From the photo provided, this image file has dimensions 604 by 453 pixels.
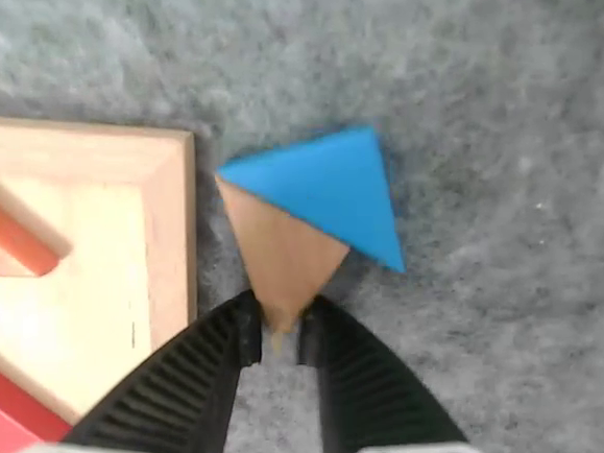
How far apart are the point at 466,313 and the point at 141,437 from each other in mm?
83

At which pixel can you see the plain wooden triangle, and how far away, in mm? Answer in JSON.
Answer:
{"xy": [279, 249], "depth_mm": 108}

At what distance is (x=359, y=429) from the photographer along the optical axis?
0.083 m

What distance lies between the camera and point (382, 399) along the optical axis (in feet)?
0.294

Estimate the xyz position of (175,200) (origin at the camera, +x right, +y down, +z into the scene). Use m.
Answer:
(-0.027, -0.006, 0.102)

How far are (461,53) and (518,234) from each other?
45 millimetres

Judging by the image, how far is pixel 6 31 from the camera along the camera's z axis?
9.9cm

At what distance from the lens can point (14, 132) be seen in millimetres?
98

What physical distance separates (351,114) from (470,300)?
56 mm

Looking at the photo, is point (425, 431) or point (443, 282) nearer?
point (425, 431)

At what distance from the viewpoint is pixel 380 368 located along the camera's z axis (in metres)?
0.097

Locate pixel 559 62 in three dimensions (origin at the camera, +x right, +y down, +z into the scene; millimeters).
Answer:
(54, -34, 100)

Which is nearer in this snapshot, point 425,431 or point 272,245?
point 425,431

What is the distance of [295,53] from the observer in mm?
100

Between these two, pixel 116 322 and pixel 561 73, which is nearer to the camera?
pixel 561 73

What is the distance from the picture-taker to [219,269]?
0.387 feet

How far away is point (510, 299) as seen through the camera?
4.72 inches

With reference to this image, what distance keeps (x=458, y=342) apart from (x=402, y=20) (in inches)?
3.17
